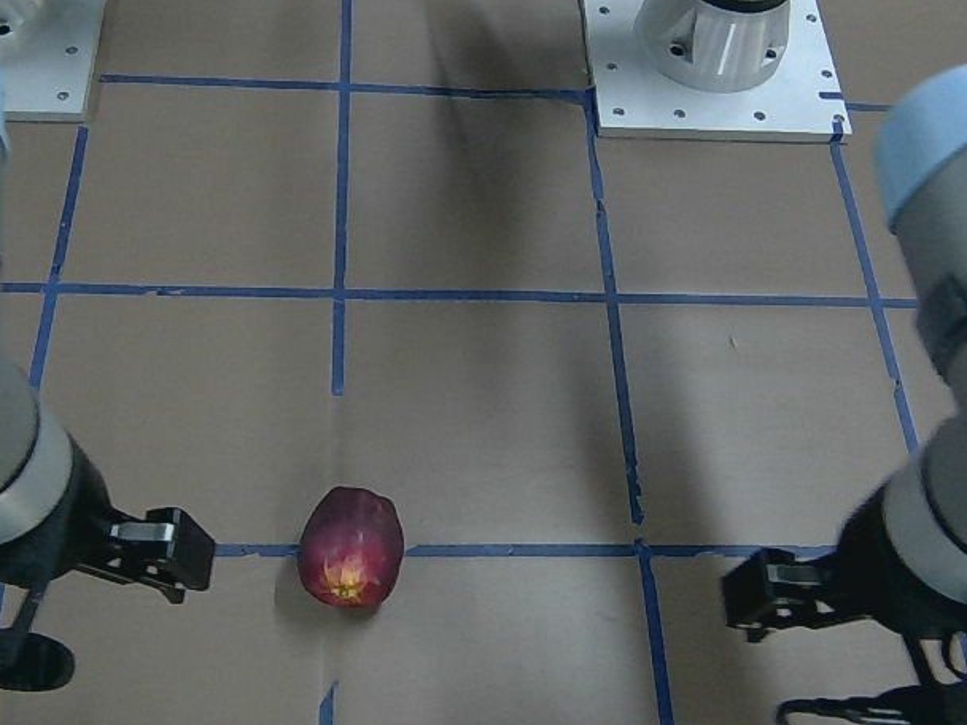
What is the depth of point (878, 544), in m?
0.498
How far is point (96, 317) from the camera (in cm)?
94.6
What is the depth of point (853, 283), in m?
0.994
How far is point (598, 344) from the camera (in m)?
0.957
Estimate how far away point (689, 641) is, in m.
0.831
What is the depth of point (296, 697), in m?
0.796
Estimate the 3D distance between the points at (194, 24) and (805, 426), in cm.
71.1
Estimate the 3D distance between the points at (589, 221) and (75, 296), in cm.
46.6
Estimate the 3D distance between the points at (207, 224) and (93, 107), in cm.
18.0
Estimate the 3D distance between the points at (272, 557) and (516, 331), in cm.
28.5
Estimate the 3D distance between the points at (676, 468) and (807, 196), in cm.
32.6
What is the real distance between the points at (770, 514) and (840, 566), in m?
0.355
